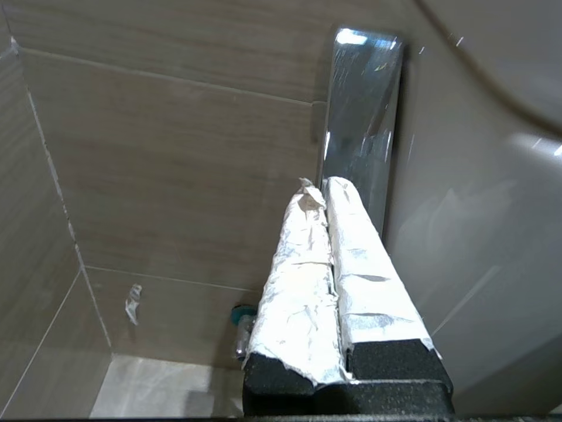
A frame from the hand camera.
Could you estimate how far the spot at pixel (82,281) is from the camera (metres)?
0.602 m
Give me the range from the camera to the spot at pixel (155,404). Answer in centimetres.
73.4 cm
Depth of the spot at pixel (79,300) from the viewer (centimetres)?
60.6 cm
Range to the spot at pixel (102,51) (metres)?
0.380 m
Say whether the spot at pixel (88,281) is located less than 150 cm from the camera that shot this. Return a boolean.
true
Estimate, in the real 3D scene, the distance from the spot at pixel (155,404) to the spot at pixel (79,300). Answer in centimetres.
27.6 cm
